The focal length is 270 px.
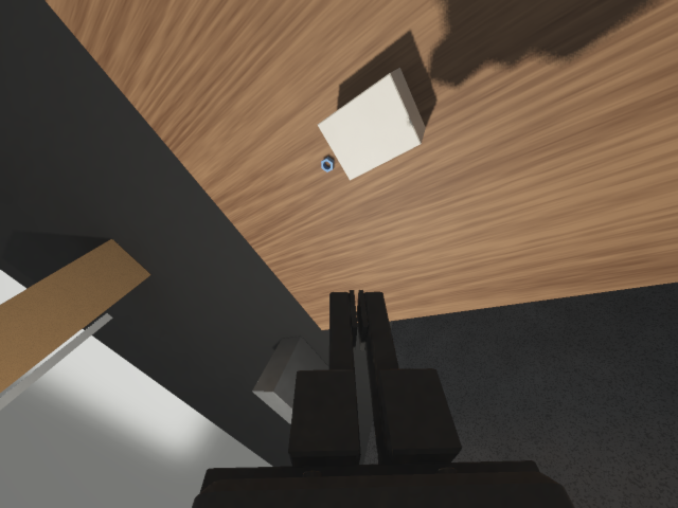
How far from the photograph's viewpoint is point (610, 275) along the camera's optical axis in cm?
27.1

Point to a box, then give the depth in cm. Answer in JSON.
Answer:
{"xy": [374, 126], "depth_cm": 20.8}

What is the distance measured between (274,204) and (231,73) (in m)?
0.146

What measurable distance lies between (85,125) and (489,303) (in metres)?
1.756

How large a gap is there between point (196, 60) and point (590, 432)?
68.9 centimetres

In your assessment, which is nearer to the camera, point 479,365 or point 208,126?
point 208,126

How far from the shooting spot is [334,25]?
21.9 cm

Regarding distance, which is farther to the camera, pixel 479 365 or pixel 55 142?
pixel 55 142

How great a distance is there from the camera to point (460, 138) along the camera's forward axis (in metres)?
0.239

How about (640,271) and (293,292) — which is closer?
(640,271)

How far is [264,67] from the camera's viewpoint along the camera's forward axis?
0.255 meters

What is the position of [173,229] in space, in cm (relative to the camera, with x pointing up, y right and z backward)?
(14.0, -93.1, -149.4)

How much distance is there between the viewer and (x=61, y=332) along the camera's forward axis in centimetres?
146.8

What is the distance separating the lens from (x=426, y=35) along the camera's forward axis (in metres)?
0.205

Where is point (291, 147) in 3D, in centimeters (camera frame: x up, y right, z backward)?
(11.8, -5.2, -29.6)

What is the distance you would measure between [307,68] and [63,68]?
4.893ft

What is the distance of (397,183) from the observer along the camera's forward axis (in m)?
0.283

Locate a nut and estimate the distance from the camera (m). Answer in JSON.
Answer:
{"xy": [331, 162], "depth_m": 0.285}

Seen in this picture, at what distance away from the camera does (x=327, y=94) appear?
0.827 feet
